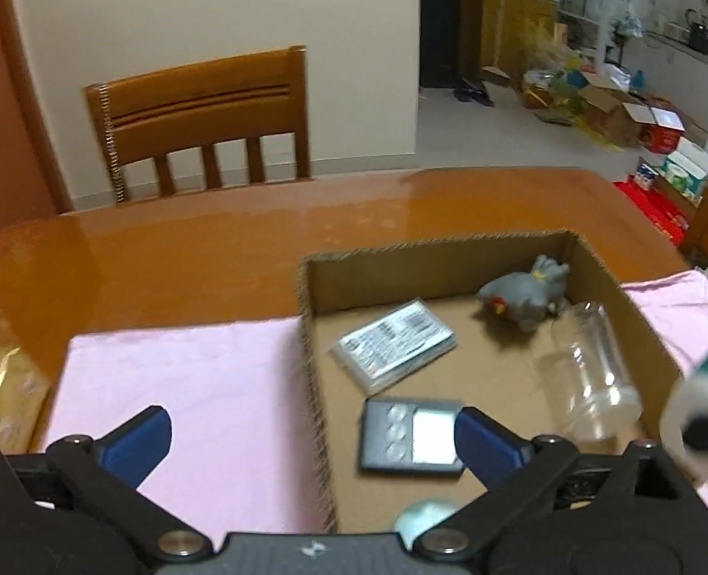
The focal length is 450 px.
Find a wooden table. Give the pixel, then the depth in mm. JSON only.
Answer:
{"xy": [197, 250], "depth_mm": 460}

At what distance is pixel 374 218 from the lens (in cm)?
50.6

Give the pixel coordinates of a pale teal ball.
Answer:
(423,517)

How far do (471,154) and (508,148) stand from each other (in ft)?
0.948

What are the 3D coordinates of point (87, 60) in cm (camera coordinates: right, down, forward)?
(-114.0, -102.0, 152.2)

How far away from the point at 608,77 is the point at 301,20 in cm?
255.9

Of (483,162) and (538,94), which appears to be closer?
(483,162)

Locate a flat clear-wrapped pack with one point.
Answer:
(396, 349)

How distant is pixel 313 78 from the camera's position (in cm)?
184.3

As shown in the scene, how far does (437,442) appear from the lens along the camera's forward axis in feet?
0.886

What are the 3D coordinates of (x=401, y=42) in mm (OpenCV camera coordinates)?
(234, -1102, 1791)

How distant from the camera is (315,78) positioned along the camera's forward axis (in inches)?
72.81

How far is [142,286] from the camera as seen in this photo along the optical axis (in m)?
0.417

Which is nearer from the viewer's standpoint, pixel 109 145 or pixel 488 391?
pixel 488 391

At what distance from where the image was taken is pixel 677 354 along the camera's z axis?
34.9cm

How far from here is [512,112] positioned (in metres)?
2.973

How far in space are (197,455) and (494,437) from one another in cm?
23.9

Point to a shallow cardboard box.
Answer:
[311,322]

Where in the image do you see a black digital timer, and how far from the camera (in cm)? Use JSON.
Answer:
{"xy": [408, 436], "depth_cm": 27.1}

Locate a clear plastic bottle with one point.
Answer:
(591,370)

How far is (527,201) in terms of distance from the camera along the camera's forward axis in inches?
21.50

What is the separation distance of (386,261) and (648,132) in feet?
10.865

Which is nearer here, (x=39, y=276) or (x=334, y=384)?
(x=334, y=384)
